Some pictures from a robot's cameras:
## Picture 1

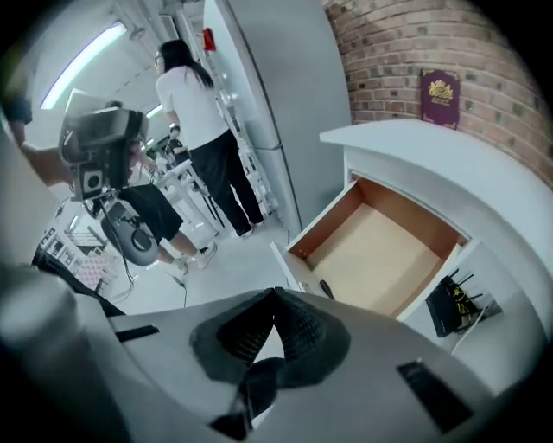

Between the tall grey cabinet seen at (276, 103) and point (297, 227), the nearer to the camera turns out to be the tall grey cabinet seen at (276, 103).
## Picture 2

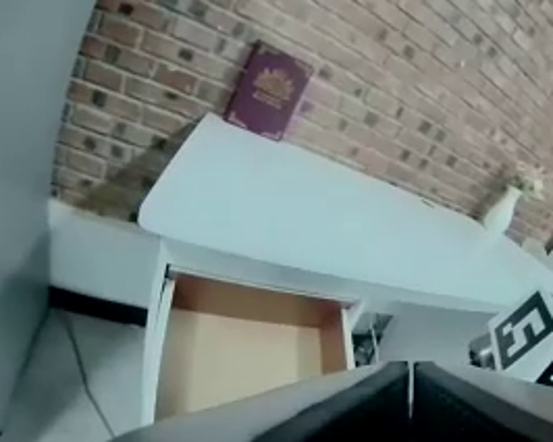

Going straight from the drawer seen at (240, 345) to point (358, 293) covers 9 inches.
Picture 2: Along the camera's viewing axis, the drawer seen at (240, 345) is 22 inches out.
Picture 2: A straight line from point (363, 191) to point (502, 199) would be 27 inches long.
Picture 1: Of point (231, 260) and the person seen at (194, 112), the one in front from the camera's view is the person seen at (194, 112).
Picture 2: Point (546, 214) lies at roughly 47 inches from the camera.
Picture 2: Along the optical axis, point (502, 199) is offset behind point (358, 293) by 22 inches.
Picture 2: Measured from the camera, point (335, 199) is 26 inches away.
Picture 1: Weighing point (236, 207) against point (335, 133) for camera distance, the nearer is point (335, 133).
